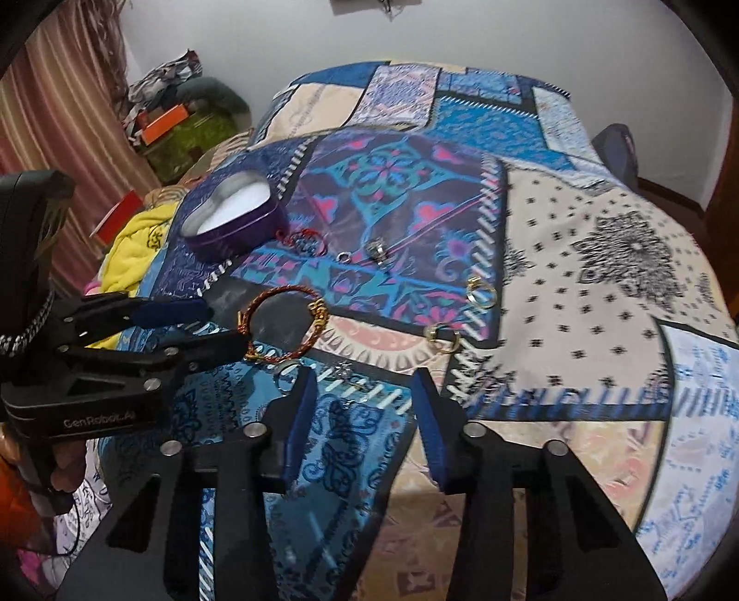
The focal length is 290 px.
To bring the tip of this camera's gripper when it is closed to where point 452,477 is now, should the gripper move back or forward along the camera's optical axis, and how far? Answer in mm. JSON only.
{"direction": "back", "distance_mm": 67}

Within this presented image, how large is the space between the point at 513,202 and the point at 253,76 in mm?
1718

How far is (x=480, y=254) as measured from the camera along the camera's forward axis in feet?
0.627

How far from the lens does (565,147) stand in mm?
364

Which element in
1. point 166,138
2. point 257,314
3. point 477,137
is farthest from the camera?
point 166,138

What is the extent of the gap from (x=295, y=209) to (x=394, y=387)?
18.6cm

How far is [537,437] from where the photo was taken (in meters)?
0.096

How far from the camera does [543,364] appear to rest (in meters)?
0.113

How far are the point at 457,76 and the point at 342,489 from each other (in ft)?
2.512

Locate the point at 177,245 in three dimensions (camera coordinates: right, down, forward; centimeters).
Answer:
(-21.0, -6.9, 27.4)

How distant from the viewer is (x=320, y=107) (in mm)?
527

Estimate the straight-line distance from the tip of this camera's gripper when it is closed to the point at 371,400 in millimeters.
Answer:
21

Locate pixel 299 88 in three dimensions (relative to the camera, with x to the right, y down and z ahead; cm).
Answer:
(-15.0, -53.8, 54.3)

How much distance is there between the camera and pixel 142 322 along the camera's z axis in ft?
0.476

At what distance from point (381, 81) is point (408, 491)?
0.766 m

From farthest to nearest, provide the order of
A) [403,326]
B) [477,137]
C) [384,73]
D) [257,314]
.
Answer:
[384,73] > [477,137] > [257,314] > [403,326]

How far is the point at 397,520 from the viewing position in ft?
0.334

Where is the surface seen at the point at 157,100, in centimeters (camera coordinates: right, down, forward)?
(-109.8, -111.6, 93.7)

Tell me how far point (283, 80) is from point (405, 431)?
1.719 metres

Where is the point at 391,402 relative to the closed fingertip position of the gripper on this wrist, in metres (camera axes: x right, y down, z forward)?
(0.015, 0.014, 0.014)

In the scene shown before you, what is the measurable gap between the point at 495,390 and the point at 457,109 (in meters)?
0.568

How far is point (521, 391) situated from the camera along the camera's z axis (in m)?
0.111

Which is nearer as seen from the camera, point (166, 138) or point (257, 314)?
point (257, 314)

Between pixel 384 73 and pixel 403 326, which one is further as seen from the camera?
pixel 384 73

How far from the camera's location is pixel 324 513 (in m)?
0.109

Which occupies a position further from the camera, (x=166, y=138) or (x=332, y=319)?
(x=166, y=138)

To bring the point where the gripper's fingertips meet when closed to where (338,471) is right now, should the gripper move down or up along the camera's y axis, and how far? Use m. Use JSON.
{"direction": "down", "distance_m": 0.046}
